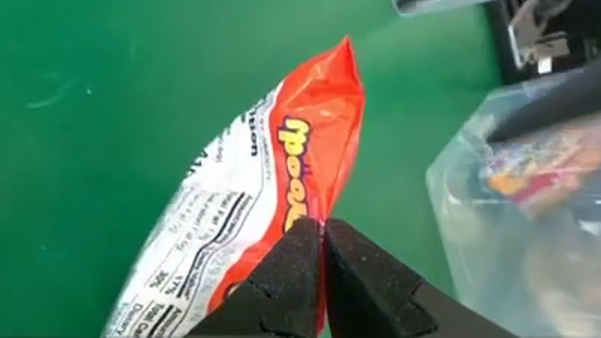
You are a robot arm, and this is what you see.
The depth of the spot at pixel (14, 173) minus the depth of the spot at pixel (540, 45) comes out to -443 millimetres.
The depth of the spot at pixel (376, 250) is 88 millimetres.
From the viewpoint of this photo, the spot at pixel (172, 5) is 189 millimetres away.
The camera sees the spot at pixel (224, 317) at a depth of 63 millimetres.
